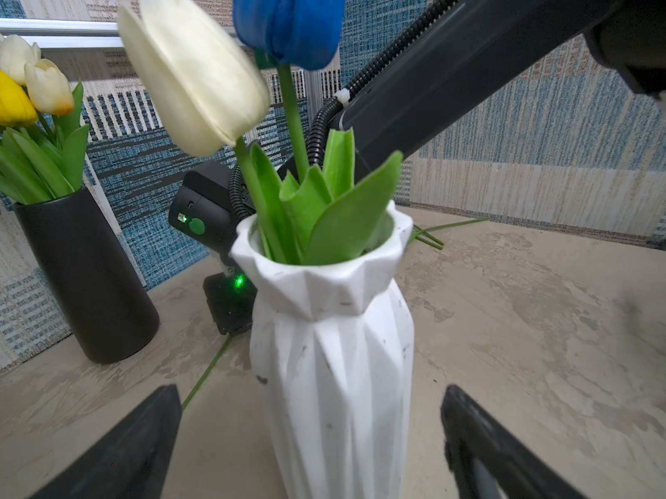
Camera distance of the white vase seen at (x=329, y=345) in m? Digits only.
0.101
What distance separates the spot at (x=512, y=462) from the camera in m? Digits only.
0.072
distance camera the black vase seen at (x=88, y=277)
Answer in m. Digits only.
0.312
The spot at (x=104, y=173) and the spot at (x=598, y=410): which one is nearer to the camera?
spot at (x=598, y=410)
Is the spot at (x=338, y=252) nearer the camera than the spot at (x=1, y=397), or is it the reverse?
spot at (x=338, y=252)
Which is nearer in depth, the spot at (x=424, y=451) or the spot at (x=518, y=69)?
spot at (x=518, y=69)
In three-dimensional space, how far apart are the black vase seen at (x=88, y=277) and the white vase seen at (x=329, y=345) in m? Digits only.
0.361
